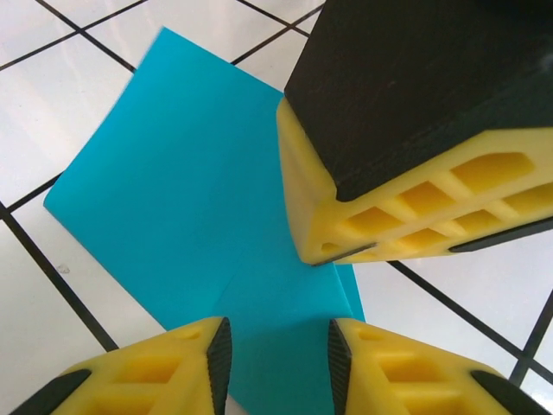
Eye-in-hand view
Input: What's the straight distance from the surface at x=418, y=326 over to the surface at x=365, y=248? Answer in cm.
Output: 7.0 centimeters.
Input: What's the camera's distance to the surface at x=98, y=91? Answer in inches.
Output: 7.7 inches.
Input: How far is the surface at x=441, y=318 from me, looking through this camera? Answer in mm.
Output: 132 millimeters.
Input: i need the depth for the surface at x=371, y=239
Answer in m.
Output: 0.076 meters.
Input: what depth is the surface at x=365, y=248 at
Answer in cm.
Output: 8.0 centimeters.
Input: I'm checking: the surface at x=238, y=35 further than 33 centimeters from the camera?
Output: No.
